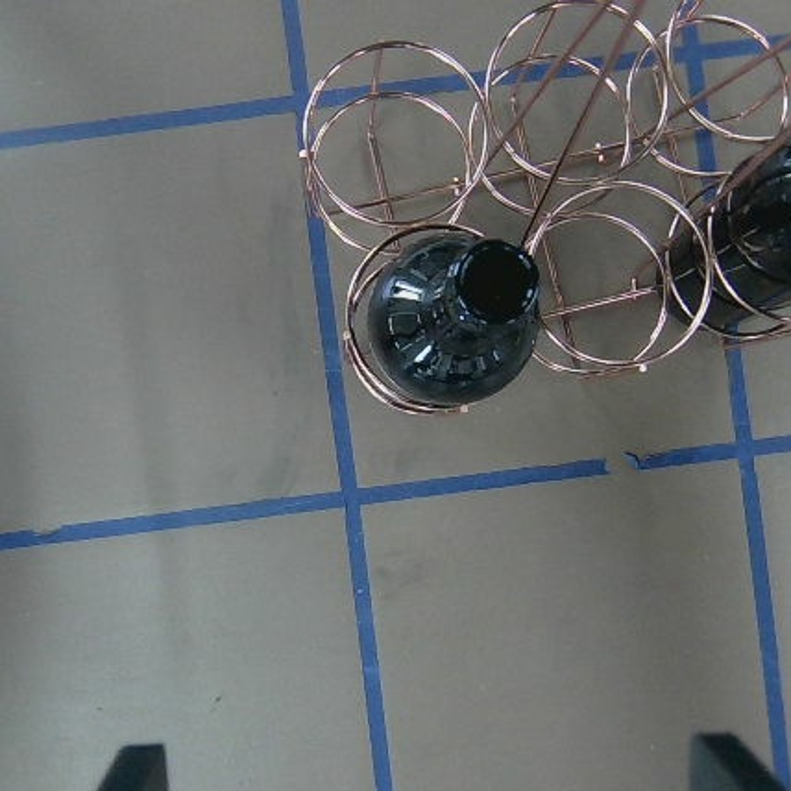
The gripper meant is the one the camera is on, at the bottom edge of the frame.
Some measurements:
Question: How far past the fingertips, in the pointing direction, is the bottle at pixel (422, 324)?
Answer: 18.0 centimetres

Question: What is the up/down distance the TCP must travel in the tool frame to align with the bottle at pixel (422, 324)?
Answer: 8.9 centimetres up

